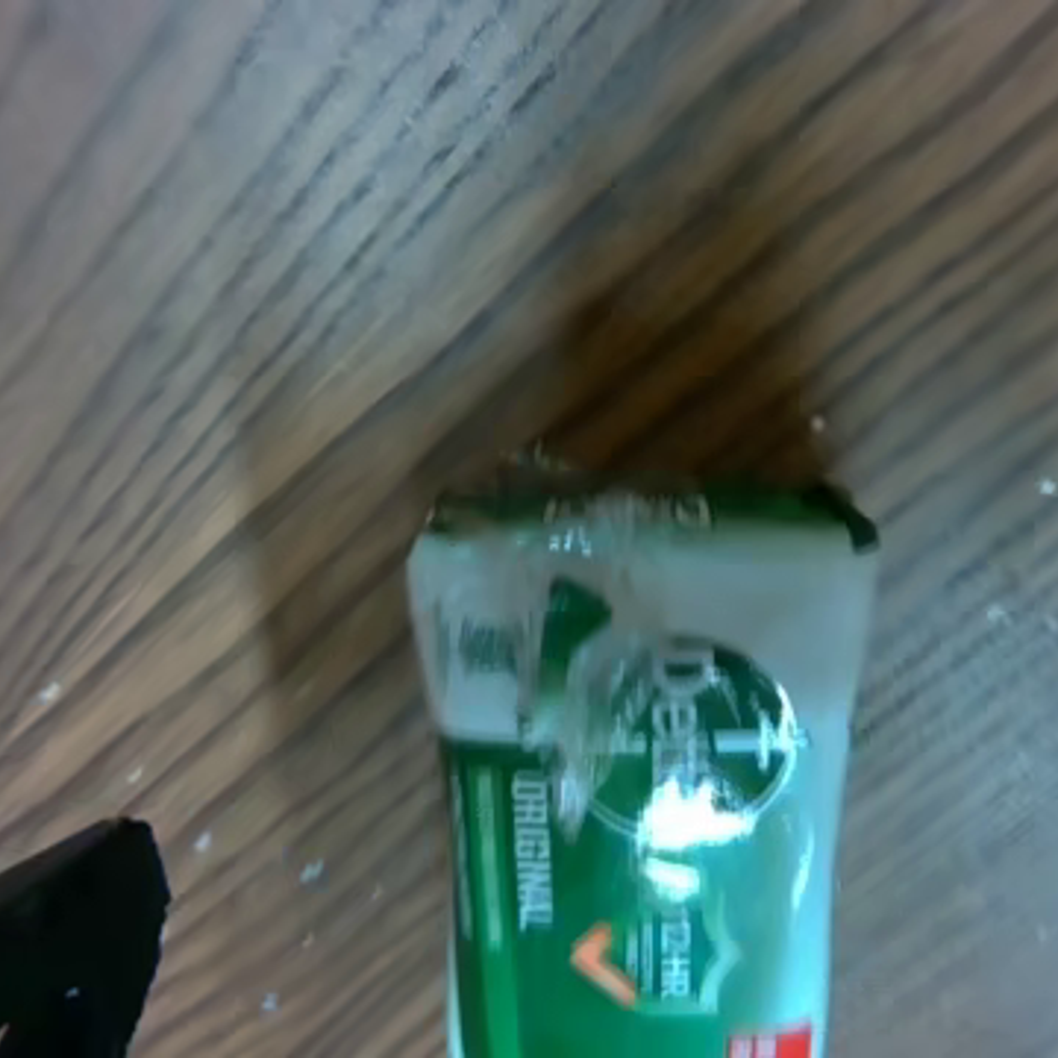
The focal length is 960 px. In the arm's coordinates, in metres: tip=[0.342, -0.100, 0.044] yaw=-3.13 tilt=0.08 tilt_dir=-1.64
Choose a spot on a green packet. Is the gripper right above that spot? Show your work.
Green packet: pixel (642, 618)
Going straight down, the gripper lands at: (601, 751)
Gap right in the image ≈ 0.005 m
Gap up in the image ≈ 0.017 m
Image right, in the arm's axes = (cos(yaw), sin(yaw)) = (cos(-3.13), sin(-3.13)) = (-1.000, -0.012)
Image up, in the arm's axes = (-sin(yaw), cos(yaw)) = (0.012, -1.000)
Move = gap right * image right + gap up * image up = 0.005 * (-1.000, -0.012) + 0.017 * (0.012, -1.000) = (-0.005, -0.017) m
New position = tip + move = (0.342, -0.100) + (-0.005, -0.017) = (0.337, -0.117) m
Distance to move = sqrt((-0.005)^2 + (-0.017)^2) = 0.018 m
Lined up (within 0.02 m)? 0.018 < 0.02, so yes
